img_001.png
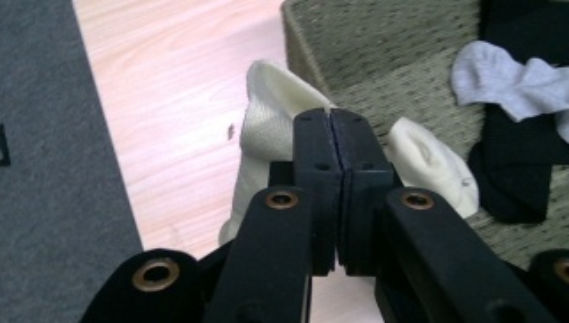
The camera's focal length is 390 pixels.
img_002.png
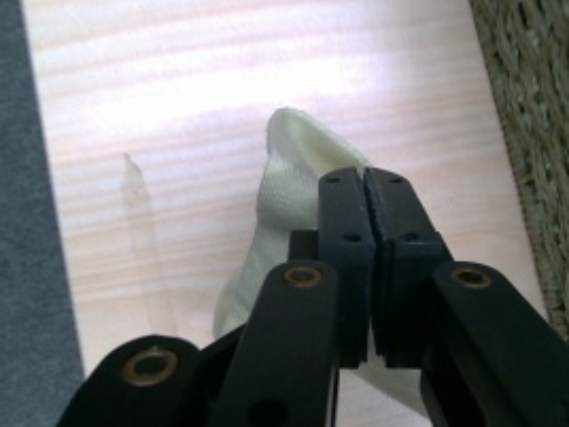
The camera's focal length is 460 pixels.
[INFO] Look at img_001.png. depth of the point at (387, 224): 3.0 inches.
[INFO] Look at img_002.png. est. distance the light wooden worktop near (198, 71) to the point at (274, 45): 1.3 inches.
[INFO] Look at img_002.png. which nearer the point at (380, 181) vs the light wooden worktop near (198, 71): The point at (380, 181).
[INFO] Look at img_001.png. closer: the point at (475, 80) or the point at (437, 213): The point at (437, 213).
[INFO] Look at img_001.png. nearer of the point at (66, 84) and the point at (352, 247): The point at (352, 247).
